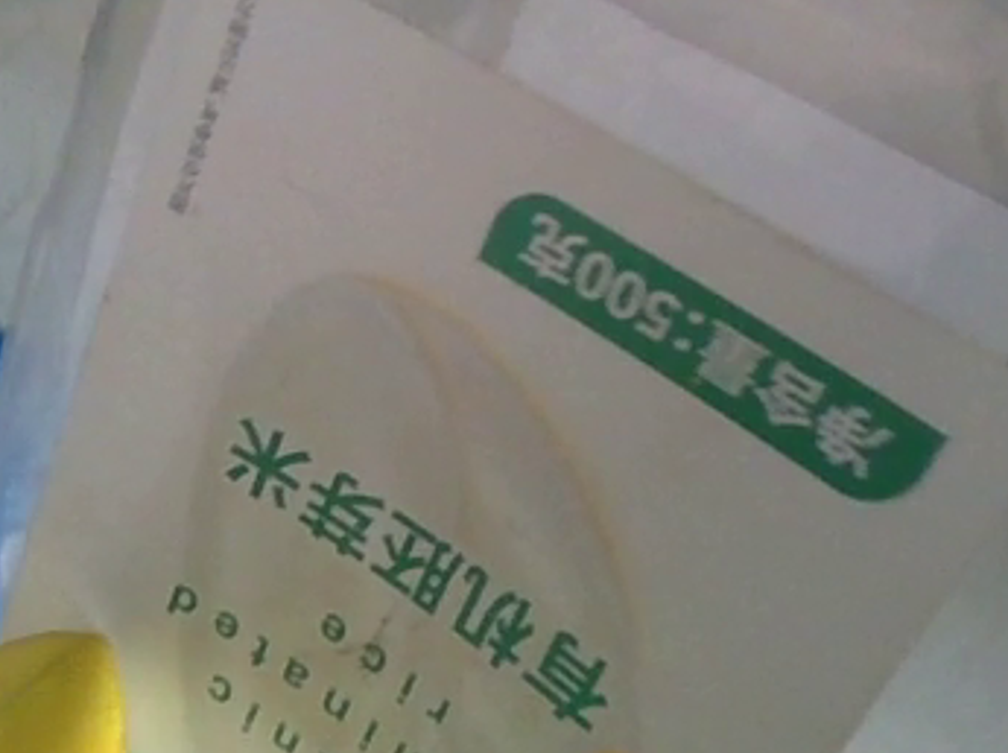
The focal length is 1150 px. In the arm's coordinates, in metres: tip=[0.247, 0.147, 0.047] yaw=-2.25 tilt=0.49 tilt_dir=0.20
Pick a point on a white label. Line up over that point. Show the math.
White label: pixel (506, 509)
Where the gripper would land: (592, 684)
Error right in the image ≈ 0.001 m
Error up in the image ≈ 0.021 m
Image right, in the arm's axes = (cos(yaw), sin(yaw)) = (cos(-2.25), sin(-2.25)) = (-0.628, -0.778)
Image up, in the arm's axes = (-sin(yaw), cos(yaw)) = (0.778, -0.628)
Move = error right × image right + error up × image up = 0.001 × (-0.628, -0.778) + 0.021 × (0.778, -0.628) = (0.016, -0.014) m
Target = tip + move = (0.247, 0.147) + (0.016, -0.014) = (0.263, 0.133) m
Distance to move = √(0.016² + (-0.014)²) = 0.021 m
Already lined up (within 0.02 m)? 0.021 ≥ 0.02, so no
